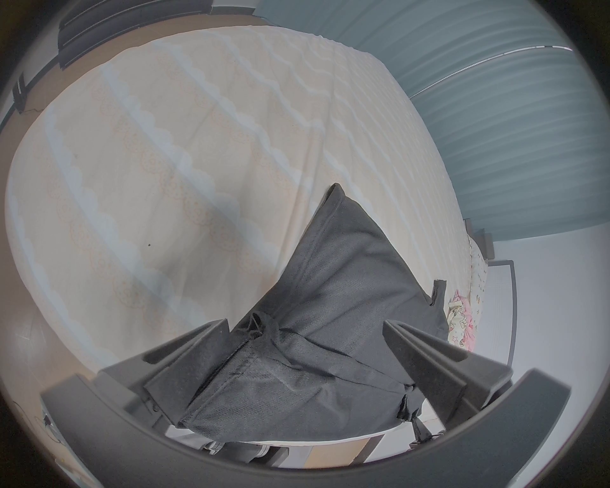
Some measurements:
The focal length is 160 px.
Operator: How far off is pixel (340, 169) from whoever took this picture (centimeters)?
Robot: 20.5cm
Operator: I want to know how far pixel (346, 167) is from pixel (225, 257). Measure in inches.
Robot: 7.5in
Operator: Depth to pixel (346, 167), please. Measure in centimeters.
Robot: 21.2cm
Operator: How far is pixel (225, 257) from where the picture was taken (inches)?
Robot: 4.7in
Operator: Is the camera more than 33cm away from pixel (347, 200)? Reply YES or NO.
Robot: NO
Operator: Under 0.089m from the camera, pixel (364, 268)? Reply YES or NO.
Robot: NO
